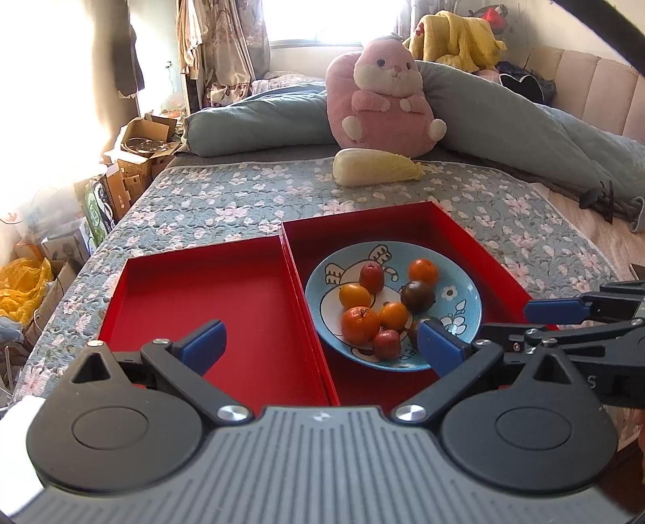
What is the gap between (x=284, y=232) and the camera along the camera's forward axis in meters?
0.376

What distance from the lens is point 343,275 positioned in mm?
385

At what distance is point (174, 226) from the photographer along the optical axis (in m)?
0.513

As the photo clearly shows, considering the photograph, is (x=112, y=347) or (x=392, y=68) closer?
(x=112, y=347)

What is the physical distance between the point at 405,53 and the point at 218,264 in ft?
2.278

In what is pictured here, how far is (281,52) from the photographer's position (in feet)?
6.701

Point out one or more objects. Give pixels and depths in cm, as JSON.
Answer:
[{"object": "plate", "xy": [468, 319], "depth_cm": 30.5}]

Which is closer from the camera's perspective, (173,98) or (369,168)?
(369,168)

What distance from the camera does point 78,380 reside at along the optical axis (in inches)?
2.40

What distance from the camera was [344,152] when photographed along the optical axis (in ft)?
2.002

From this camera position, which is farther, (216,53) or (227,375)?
(216,53)

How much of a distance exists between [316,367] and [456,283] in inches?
8.17

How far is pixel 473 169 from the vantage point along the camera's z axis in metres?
0.730

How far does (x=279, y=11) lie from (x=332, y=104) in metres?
1.959

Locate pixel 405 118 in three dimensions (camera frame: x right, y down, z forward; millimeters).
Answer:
(213, -350, 706)

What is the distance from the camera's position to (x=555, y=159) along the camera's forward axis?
2.100 ft

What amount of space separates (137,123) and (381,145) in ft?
6.274

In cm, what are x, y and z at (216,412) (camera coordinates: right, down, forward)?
(-2.4, 3.5, 5.7)
